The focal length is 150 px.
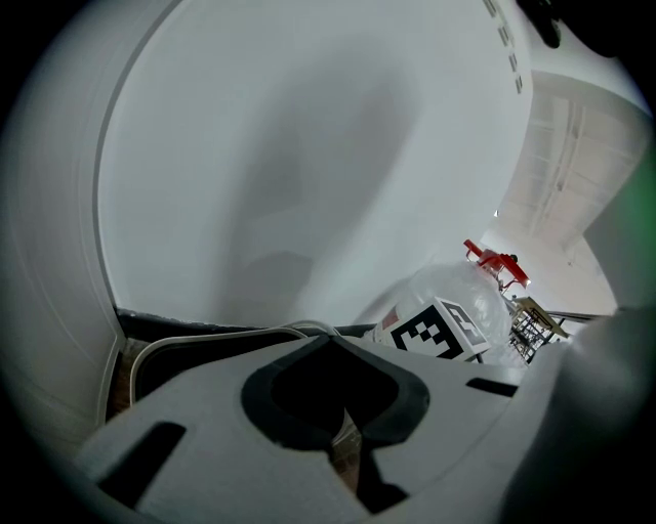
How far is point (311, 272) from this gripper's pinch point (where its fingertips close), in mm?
180

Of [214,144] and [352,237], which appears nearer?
[214,144]

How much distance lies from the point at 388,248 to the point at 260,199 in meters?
0.274

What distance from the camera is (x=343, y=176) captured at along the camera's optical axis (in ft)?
0.671

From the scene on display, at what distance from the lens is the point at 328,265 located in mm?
291

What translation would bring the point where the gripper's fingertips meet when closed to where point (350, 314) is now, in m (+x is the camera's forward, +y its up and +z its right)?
(0.324, -0.103, 0.060)

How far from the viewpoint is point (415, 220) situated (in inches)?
12.43

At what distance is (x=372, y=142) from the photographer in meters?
0.188

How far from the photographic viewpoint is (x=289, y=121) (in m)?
0.139

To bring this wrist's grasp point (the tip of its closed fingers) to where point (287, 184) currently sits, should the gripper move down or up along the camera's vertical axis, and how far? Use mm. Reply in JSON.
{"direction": "up", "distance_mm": 152}

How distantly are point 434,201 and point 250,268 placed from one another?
16.06 inches

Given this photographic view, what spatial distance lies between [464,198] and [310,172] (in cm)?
47.3

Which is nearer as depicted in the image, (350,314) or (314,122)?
(314,122)

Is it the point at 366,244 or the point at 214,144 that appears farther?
the point at 366,244

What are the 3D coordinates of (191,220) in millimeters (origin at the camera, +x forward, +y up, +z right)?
(153, 51, -170)

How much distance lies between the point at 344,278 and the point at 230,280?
0.732 ft

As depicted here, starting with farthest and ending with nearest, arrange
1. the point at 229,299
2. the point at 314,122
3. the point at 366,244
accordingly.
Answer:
the point at 366,244 → the point at 229,299 → the point at 314,122

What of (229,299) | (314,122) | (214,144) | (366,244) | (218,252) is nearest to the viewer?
(214,144)

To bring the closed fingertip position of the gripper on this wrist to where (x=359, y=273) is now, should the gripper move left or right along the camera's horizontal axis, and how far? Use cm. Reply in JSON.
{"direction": "right", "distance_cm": 6.5}

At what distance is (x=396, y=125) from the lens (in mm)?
180

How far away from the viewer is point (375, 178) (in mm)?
224

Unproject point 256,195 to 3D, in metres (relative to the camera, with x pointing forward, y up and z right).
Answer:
(0.175, 0.082, -0.088)

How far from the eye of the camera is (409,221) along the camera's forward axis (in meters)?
0.310

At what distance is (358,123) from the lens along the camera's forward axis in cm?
16.5

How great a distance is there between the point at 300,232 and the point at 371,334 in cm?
40.5

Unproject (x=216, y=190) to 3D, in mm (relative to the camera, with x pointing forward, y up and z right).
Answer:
(151, 84, -130)

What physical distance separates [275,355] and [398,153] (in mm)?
305
